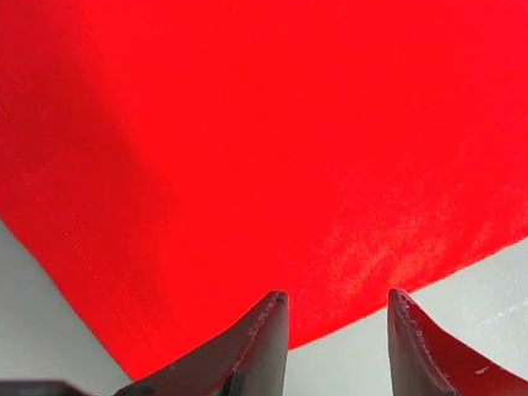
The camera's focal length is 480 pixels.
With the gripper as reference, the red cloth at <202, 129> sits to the left.
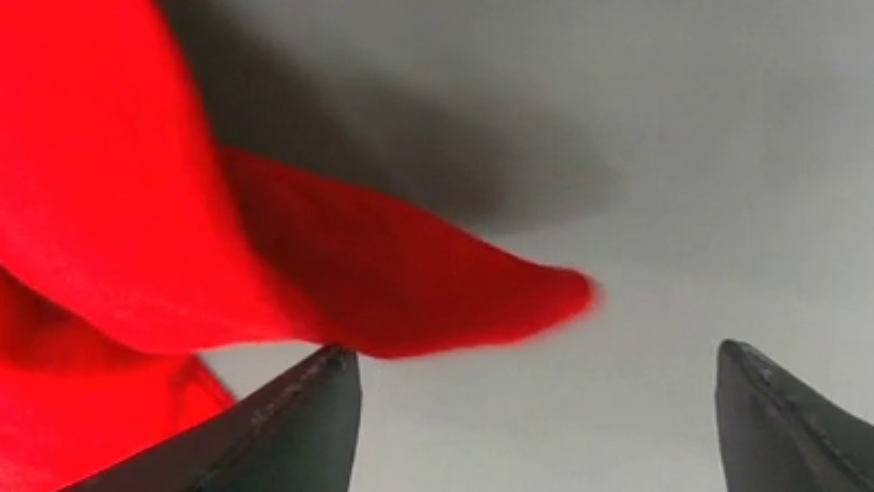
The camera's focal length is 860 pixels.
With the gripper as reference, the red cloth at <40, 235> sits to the left.
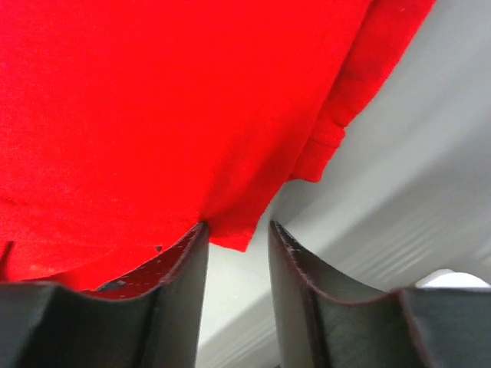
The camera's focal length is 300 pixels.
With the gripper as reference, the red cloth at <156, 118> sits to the left.
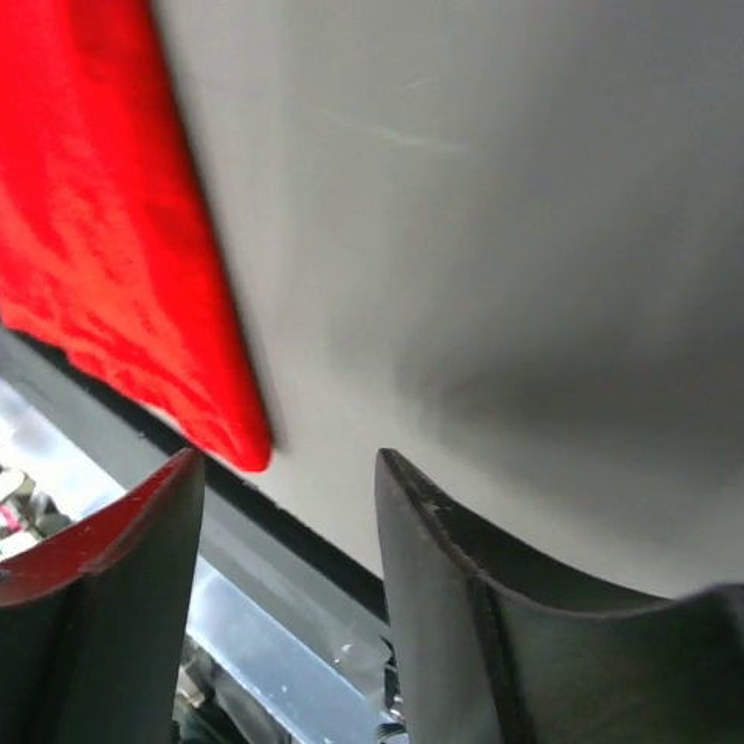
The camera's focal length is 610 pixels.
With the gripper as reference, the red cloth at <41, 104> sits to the left.
